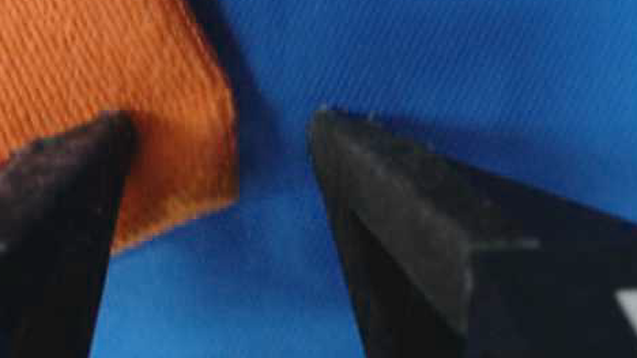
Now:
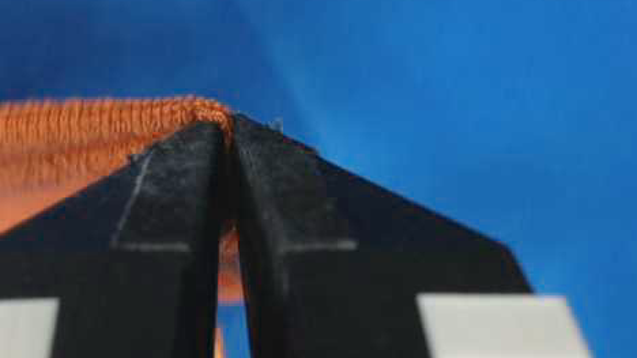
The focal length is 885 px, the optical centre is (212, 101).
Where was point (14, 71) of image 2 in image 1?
out of view
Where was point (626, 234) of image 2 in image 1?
out of view
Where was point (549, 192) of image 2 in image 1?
out of view
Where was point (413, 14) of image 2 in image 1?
out of view
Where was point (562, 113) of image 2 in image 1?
out of view
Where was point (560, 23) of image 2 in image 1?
out of view
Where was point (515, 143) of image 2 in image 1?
out of view
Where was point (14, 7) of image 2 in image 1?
out of view
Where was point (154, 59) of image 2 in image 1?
out of view
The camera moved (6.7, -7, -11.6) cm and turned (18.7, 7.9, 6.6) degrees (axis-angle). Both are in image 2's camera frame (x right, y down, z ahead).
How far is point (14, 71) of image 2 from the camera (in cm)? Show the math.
Same point in image 1: out of view, so can't triangulate
Estimated depth ≈ 31.4 cm
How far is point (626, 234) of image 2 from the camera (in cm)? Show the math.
Same point in image 1: out of view, so can't triangulate
Estimated depth ≈ 29.5 cm
